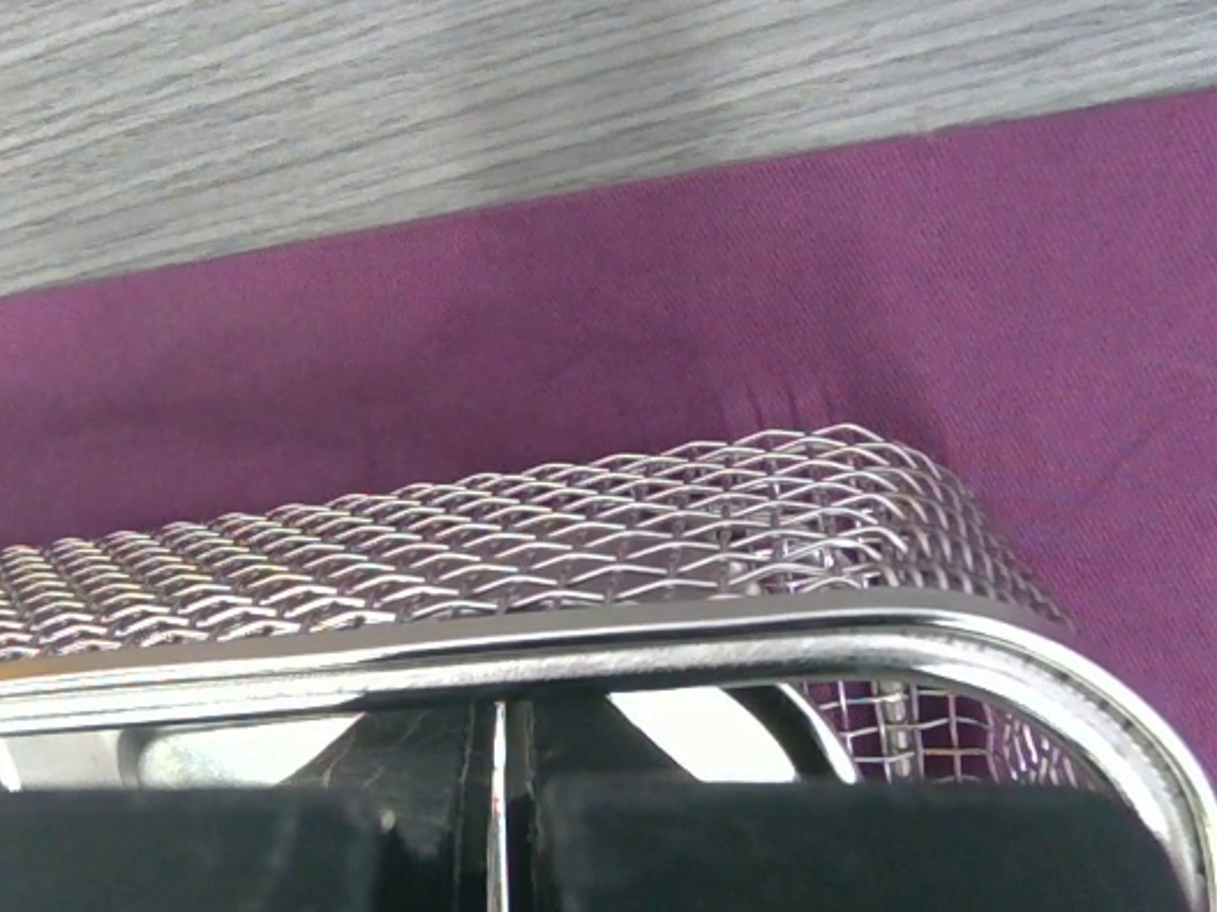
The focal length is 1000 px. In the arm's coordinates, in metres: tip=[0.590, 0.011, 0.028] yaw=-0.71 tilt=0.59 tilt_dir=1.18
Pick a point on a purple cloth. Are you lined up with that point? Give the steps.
Purple cloth: pixel (1158, 303)
Going straight down, the gripper lands at: (515, 600)
Gap right in the image ≈ 0.082 m
Gap up in the image ≈ 0.048 m
Image right, in the arm's axes = (cos(yaw), sin(yaw)) = (cos(-0.71), sin(-0.71)) = (0.758, -0.652)
Image up, in the arm's axes = (-sin(yaw), cos(yaw)) = (0.652, 0.758)
Move = gap right * image right + gap up * image up = 0.082 * (0.758, -0.652) + 0.048 * (0.652, 0.758) = (0.093, -0.017) m
Goal = tip + move = (0.590, 0.011) + (0.093, -0.017) = (0.683, -0.006) m
Distance to move = sqrt(0.093^2 + (-0.017)^2) = 0.095 m
Lined up (within 0.02 m)? 0.095 >= 0.02, so no
